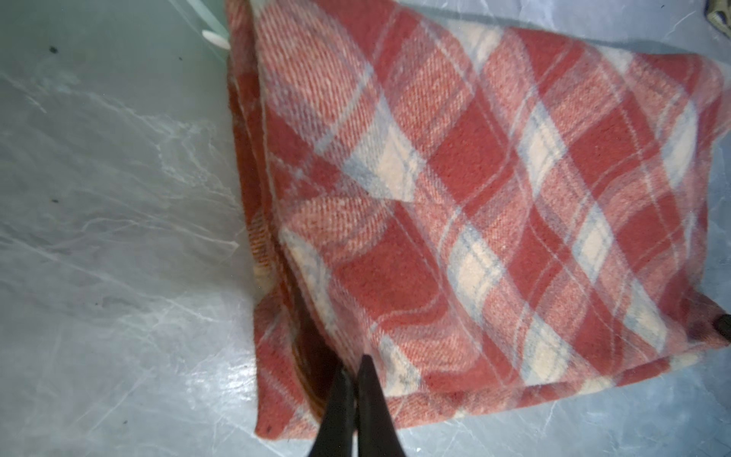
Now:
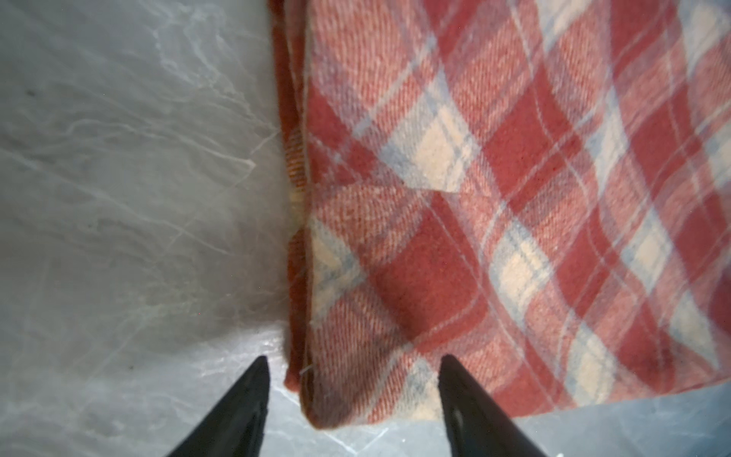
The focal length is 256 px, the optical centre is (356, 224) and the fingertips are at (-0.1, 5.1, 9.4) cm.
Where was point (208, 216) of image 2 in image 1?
[197, 290]
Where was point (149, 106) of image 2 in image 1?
[151, 204]
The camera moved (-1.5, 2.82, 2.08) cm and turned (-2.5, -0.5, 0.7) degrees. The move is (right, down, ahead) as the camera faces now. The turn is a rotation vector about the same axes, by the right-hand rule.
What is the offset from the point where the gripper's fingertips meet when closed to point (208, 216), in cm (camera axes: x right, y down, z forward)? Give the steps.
Match in image 1: (197, 290)
Lens distortion: small, but non-square pixels can throw off triangulation
Depth by eye ≈ 10.4 cm
Right of the camera = (x - centre x) * depth / focal length = (208 - 356) * 10.4 / 256 = -6.0 cm
Down from the camera = (y - centre y) * depth / focal length = (216 - 224) * 10.4 / 256 = -0.3 cm
Offset = (right, down, depth) - fingertips = (-6.0, -0.3, 10.4) - (-0.1, 5.1, 9.4) = (-5.9, -5.4, 1.0) cm
If I closed now, would that point be between the fingertips? no
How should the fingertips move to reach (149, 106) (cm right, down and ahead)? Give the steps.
Match in image 1: (151, 204)
Lens distortion: small
Without the rotation = (151, 204) rotated by (2.5, 0.5, -0.7) degrees = (154, 195)
Shift in y = 195 - 106 = 89 px
Pixels from centre = 195 - 224 = -29 px
Depth = (focal length * move down - pixels from centre * move ahead) / shift = (256 * 2.82 - (-29) * 2.08) / 89 = (721.92 - (-60.32)) / 89 = 782.24 / 89 = 8.8 cm
Right of the camera ≈ -7.1 cm
Down from the camera ≈ -3.8 cm
Offset = (right, down, depth) - fingertips = (-7.1, -3.8, 8.8) - (-0.1, 5.1, 9.4) = (-7.0, -8.9, -0.6) cm
If I closed now, would that point be between the fingertips? no
